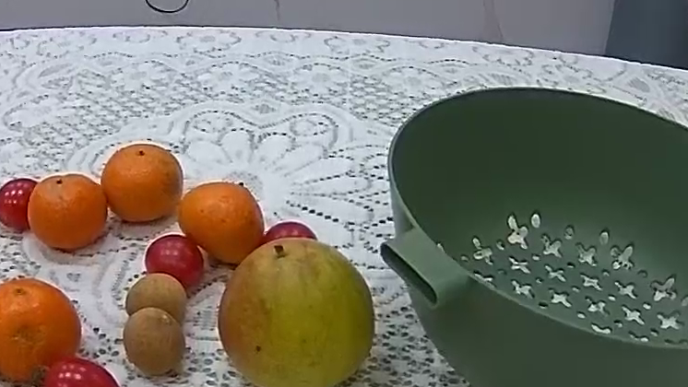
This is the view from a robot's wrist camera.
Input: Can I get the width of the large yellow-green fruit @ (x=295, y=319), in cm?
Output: It's about 6.2 cm across.
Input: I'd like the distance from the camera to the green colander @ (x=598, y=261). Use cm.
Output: It's 36.5 cm away.
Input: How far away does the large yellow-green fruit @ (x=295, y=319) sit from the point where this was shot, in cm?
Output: 25.6 cm, roughly.
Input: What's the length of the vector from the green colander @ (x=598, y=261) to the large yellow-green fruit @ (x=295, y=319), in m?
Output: About 0.206 m apart.
